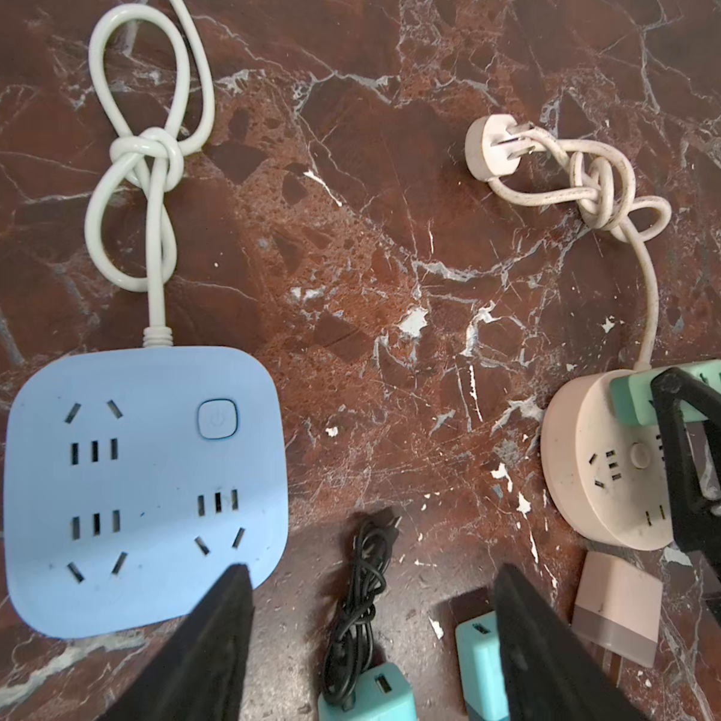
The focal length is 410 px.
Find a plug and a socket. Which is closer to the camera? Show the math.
Plug: at (493, 148), depth ≈ 25.0 cm
Socket: at (145, 471), depth ≈ 15.7 cm
Comparison: 15.7 < 25.0
Closer: socket
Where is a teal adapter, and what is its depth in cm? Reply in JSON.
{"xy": [477, 634], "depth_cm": 20.7}
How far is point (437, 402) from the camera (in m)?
0.24
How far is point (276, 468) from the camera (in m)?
0.17
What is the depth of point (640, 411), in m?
0.22
